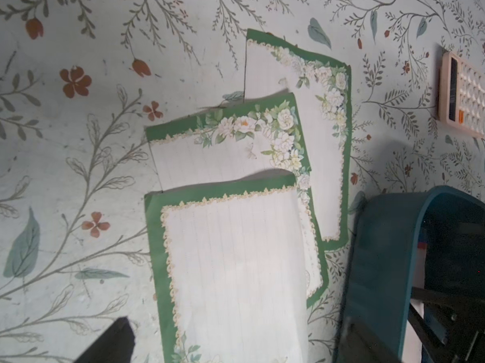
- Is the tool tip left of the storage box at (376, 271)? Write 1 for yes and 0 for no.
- 1
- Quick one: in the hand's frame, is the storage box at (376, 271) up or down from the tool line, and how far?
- 87 mm down
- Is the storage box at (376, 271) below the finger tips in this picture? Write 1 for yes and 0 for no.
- 0
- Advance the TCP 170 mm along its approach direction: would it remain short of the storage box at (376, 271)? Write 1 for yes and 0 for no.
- 0
